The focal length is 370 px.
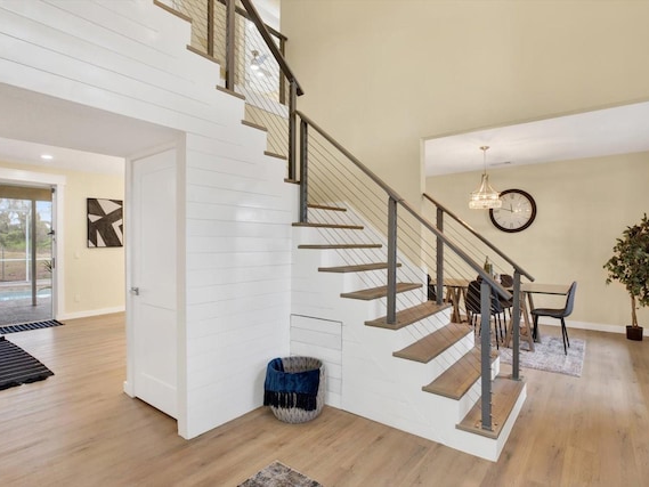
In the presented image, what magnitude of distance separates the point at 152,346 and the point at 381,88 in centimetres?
328

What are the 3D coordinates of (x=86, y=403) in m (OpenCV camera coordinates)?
(-1.93, 1.30, 3.05)

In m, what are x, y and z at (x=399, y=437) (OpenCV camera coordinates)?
(0.51, 1.32, 2.48)

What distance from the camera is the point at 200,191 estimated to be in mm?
2522

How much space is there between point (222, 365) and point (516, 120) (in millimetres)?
3060

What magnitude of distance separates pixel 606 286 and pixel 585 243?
0.70 meters

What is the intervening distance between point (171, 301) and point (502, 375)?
2864 mm

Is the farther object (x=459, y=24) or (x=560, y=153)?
(x=560, y=153)

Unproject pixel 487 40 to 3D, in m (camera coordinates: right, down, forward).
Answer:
(1.44, -1.79, 3.19)

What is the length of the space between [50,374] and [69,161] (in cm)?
337

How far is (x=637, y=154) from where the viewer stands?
513 centimetres

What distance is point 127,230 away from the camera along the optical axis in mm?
3245

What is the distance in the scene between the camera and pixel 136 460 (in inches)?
89.4

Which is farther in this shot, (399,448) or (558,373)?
(558,373)

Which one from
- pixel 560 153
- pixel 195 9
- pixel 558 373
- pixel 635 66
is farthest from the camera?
pixel 560 153

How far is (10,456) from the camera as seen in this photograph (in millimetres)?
2330

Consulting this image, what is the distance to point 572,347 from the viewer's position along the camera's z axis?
4534mm

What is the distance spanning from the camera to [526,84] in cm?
301

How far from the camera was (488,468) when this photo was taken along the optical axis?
7.02 feet

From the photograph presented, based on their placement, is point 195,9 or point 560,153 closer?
point 195,9

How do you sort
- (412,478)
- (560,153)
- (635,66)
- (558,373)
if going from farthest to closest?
(560,153) > (558,373) > (635,66) > (412,478)

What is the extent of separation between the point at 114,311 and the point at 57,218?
185cm

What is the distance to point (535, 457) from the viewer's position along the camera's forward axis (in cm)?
224
